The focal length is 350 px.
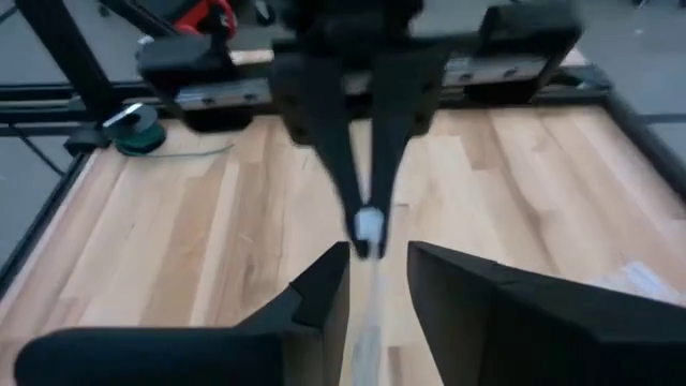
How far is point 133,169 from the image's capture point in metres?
0.437

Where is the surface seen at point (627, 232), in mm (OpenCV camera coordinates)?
(306, 40, 374)

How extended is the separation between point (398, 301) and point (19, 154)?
1.704 ft

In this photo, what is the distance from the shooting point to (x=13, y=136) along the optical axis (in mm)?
478

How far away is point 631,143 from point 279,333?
586mm

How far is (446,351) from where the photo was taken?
0.078m

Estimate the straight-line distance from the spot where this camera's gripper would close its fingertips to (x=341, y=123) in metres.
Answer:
0.059

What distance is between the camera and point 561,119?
49.7cm

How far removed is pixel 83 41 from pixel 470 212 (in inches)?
20.07

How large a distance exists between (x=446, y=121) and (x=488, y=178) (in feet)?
0.373

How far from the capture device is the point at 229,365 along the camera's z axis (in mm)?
36

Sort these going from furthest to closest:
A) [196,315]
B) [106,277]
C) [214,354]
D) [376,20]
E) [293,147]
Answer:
[293,147]
[106,277]
[196,315]
[376,20]
[214,354]

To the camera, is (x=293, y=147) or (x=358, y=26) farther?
(x=293, y=147)

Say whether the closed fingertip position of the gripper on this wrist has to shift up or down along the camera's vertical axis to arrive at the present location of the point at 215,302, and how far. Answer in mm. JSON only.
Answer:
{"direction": "down", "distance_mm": 82}

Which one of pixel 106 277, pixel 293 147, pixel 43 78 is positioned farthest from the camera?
pixel 43 78

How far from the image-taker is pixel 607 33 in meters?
2.167

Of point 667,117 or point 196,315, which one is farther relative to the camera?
point 667,117

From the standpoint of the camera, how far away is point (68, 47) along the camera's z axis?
0.413 m

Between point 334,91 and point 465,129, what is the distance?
0.388m

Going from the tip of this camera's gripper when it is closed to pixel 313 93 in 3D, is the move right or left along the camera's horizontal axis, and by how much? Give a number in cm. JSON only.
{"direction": "left", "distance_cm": 2.3}

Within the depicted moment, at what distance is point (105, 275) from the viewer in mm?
345

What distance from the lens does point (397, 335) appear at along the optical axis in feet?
1.004

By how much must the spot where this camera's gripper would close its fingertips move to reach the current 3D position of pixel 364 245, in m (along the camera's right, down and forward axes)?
(-0.003, 0.000, 0.021)

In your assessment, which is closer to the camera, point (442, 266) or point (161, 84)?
point (442, 266)

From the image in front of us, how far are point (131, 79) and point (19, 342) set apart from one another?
1.204 ft

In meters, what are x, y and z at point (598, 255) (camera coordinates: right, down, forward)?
(0.261, 0.062, 0.356)

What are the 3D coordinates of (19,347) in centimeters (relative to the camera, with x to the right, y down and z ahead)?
(-28.3, 13.3, 30.1)
